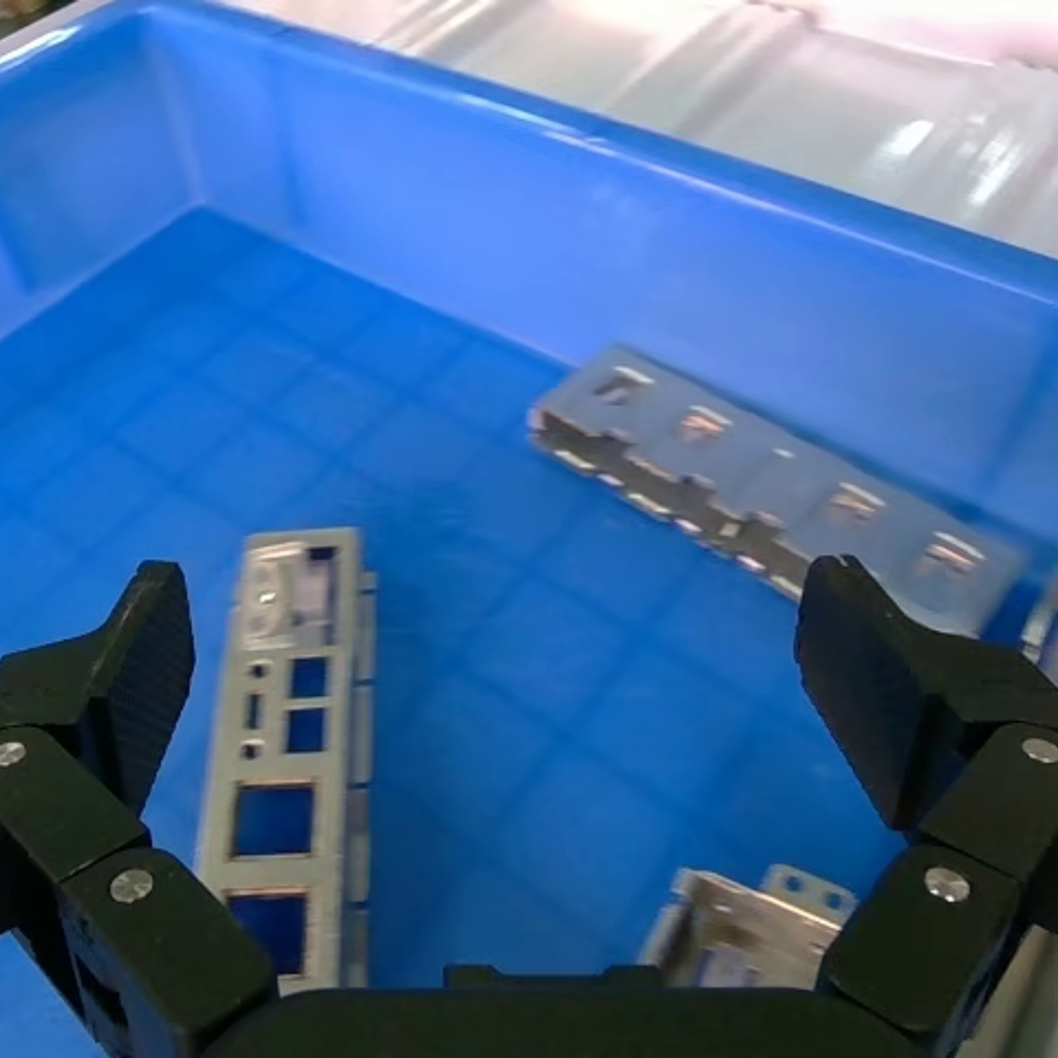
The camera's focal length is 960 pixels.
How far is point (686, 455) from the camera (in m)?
0.251
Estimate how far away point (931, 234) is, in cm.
21.1
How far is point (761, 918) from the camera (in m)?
0.177
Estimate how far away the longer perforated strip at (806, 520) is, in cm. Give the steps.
Real size ≈ 12.2 cm
Edge pixels: (551, 392), (990, 612)
Size in the image = √((990 - 551)² + (612 - 392)²) = 491 px
Distance from the camera = focal length · real size / size in the image = 960 · 12.2 / 491 = 23.9 cm
